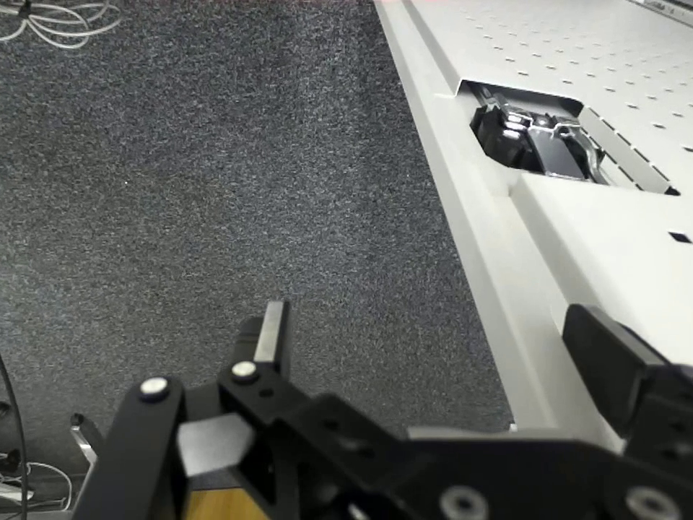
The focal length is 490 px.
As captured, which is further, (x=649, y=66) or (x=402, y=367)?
(x=402, y=367)

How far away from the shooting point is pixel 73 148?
139.2 centimetres

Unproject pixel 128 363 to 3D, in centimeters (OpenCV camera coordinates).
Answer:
(-89.9, 42.6, 199.5)

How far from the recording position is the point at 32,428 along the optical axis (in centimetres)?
227.5

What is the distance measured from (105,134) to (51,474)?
81.24 inches

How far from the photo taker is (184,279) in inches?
67.41

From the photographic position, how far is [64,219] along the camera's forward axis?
5.073ft

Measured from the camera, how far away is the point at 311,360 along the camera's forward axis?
6.567 ft

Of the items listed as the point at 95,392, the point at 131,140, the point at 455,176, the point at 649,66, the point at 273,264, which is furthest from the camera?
the point at 95,392

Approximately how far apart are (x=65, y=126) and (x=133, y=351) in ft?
3.141

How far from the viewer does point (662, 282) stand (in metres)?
0.203

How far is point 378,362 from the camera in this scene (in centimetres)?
202.2

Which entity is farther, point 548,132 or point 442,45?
point 442,45

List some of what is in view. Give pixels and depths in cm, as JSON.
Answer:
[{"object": "perforated cabinet door", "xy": [622, 250], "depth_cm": 21.7}]

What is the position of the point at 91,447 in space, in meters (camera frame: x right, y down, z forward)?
(-1.197, 0.878, 2.266)

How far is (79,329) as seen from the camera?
1.866 m

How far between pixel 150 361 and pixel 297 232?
35.74 inches

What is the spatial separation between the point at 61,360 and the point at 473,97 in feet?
6.884
